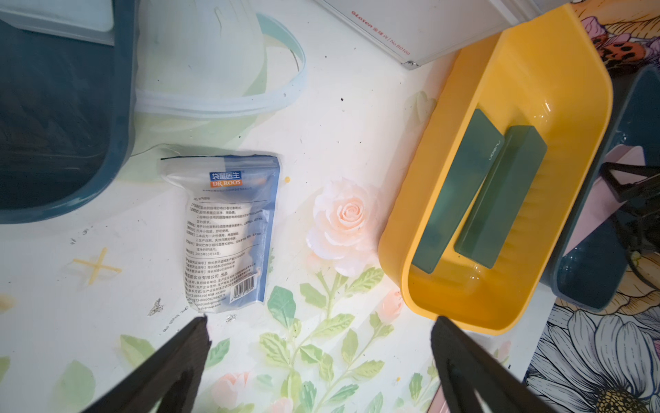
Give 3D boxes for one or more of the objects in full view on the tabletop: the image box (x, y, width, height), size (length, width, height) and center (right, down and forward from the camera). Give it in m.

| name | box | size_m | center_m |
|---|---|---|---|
| blue white plastic pouch | [159, 155, 121, 158] | [0.138, 0.092, 0.038] | [-0.092, 0.027, 0.214] |

